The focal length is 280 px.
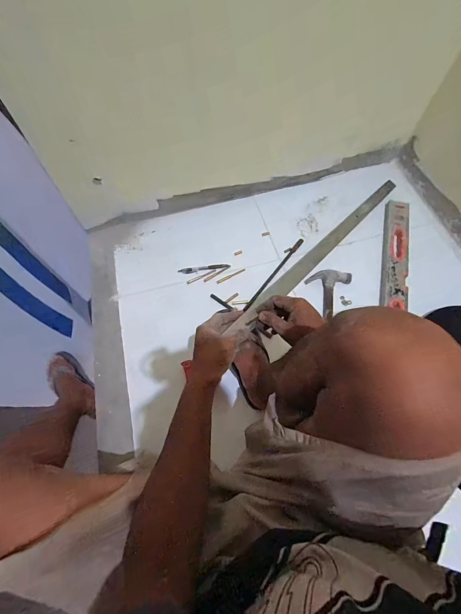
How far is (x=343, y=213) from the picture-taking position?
0.91m

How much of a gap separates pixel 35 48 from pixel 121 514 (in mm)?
821

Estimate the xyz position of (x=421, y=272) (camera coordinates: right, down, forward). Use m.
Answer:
(0.619, -0.113, 0.918)

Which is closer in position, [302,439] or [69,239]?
[302,439]

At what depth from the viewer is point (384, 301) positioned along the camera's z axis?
2.459ft

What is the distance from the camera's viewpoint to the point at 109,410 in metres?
0.67

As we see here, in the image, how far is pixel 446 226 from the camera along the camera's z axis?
2.781ft

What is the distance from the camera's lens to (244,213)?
0.91m

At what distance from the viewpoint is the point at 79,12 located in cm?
54.3

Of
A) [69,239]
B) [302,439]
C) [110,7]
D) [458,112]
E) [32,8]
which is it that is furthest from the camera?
[69,239]

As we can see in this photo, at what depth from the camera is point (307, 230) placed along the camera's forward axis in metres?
0.88

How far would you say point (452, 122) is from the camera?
77.8 cm

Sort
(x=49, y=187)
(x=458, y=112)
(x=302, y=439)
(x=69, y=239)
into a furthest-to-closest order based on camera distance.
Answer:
1. (x=69, y=239)
2. (x=49, y=187)
3. (x=458, y=112)
4. (x=302, y=439)

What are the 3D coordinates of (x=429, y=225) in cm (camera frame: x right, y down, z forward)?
(61.7, -25.3, 87.8)

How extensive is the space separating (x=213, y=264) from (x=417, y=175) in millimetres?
728

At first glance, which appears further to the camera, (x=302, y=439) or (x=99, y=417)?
(x=99, y=417)

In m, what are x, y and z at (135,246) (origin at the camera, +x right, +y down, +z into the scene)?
(-0.290, -0.185, 0.859)

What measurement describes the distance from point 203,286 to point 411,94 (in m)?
0.79

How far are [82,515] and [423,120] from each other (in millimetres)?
1243

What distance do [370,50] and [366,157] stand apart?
0.29 meters

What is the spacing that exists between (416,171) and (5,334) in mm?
1339

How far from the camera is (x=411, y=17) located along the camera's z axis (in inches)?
25.86

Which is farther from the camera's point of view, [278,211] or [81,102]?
[278,211]
